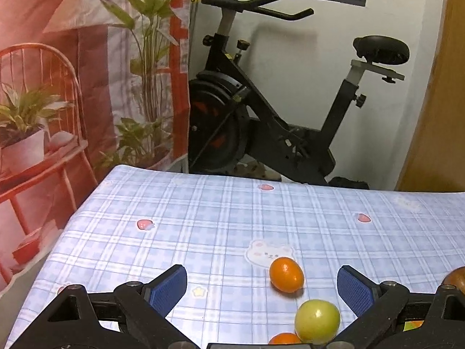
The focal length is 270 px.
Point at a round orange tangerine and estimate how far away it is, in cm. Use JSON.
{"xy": [286, 276], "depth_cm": 29.0}
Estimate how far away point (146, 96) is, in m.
0.855
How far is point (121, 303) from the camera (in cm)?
7.8
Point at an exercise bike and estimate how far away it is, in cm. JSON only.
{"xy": [224, 134], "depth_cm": 119.9}
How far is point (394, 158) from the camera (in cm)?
125.4
